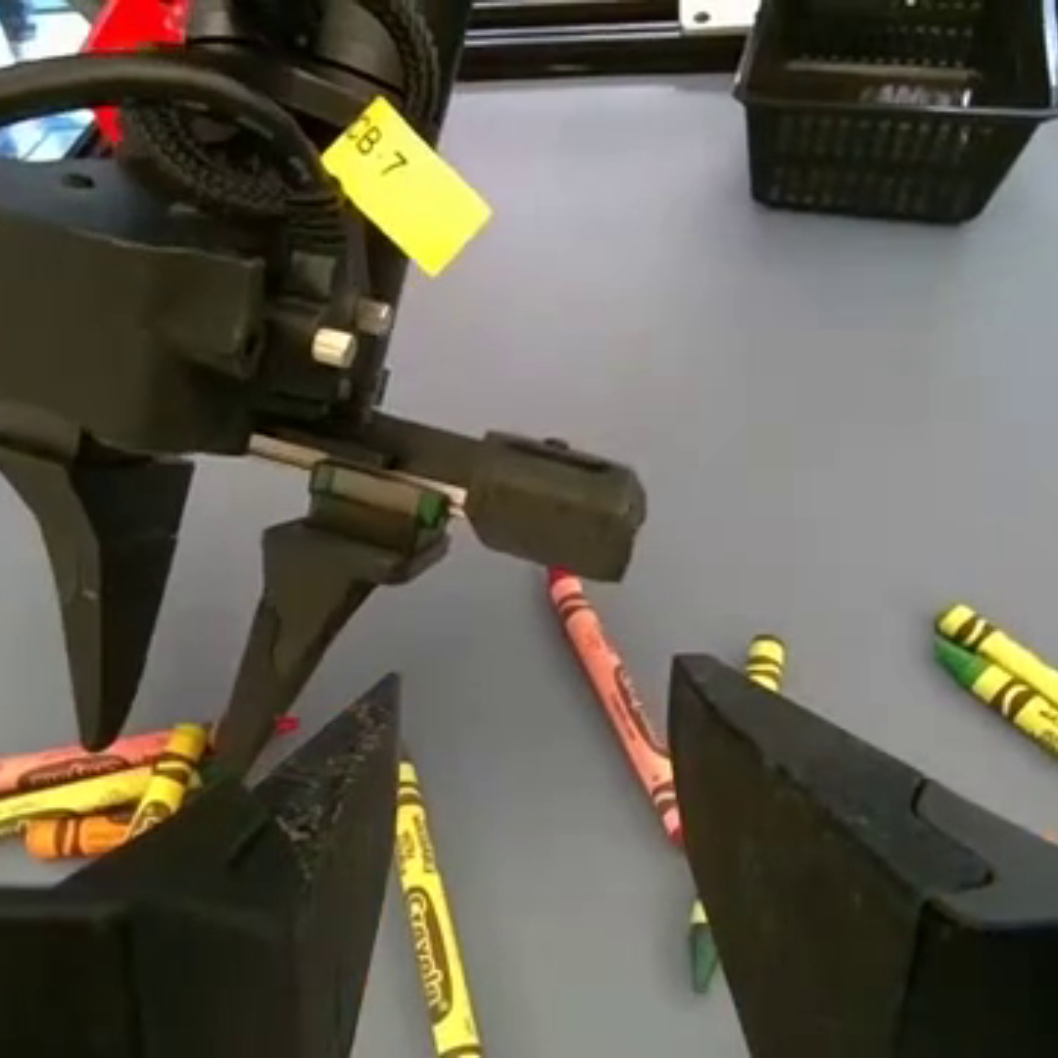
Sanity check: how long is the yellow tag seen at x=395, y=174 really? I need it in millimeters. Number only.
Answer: 30
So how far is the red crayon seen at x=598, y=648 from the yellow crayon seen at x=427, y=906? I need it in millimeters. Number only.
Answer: 80
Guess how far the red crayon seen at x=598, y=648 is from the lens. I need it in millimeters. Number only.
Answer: 250
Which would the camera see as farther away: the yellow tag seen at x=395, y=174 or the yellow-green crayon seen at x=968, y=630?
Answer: yellow-green crayon
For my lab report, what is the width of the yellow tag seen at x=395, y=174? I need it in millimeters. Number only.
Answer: 16
